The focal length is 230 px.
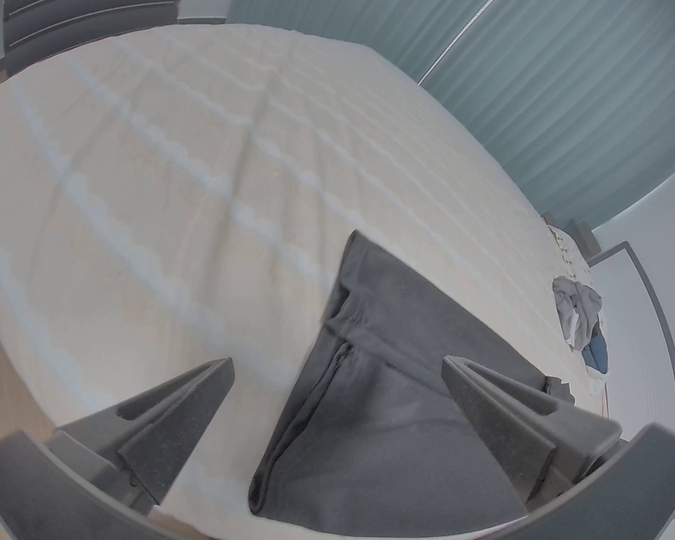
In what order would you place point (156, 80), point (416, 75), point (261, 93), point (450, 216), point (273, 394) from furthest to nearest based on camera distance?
point (416, 75), point (450, 216), point (261, 93), point (156, 80), point (273, 394)

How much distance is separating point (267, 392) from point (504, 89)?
172.8 centimetres

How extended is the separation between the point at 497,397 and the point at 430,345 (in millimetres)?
127

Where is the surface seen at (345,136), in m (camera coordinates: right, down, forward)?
(0.011, -0.177, 0.274)

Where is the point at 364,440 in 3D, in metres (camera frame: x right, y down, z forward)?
(0.017, 0.106, 0.124)

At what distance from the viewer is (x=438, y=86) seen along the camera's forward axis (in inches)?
42.38

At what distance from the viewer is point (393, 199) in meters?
0.265

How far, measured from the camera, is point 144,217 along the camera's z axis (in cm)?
11.8

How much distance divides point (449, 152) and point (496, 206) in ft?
0.634

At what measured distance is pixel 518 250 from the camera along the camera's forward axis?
1.561 feet

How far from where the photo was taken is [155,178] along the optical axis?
0.423 feet

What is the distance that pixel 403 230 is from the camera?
0.249 metres

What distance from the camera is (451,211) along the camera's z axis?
0.342m

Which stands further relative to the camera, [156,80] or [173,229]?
[156,80]

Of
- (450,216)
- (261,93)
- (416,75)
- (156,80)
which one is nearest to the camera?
(156,80)

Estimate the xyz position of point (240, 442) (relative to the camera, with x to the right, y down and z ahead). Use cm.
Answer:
(-5.2, 9.4, 10.2)

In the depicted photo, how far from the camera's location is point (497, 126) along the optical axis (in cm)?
109.3

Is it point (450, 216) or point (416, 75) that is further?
point (416, 75)

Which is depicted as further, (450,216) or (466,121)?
(466,121)

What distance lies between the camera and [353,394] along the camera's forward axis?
0.133 meters

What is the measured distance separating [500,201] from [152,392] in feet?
2.606

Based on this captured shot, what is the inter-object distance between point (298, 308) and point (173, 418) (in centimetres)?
10.5

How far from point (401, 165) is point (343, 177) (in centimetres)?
13.7
